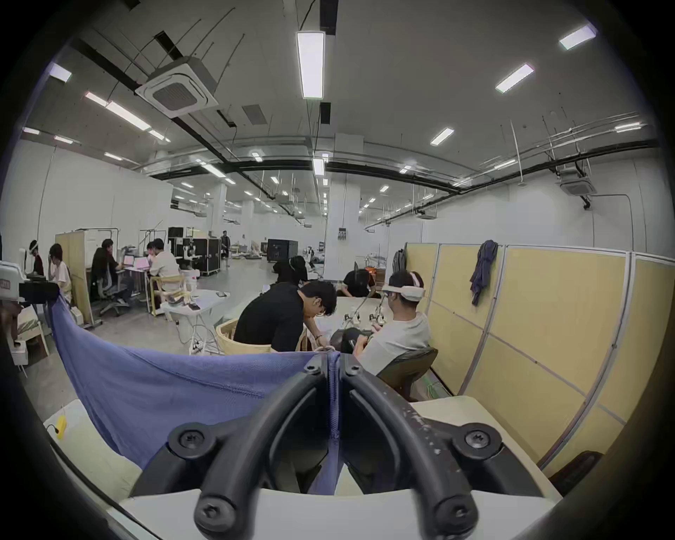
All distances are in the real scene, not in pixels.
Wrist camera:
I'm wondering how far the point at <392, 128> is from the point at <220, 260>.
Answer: Approx. 746 centimetres.
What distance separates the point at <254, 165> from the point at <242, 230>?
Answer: Approx. 308 centimetres.
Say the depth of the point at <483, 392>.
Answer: Approx. 103 centimetres.
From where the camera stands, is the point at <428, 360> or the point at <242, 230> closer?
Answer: The point at <428, 360>.
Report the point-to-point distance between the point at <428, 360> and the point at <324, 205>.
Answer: Approx. 720 centimetres.
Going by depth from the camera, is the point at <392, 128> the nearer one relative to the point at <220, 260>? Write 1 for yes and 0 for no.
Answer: 1
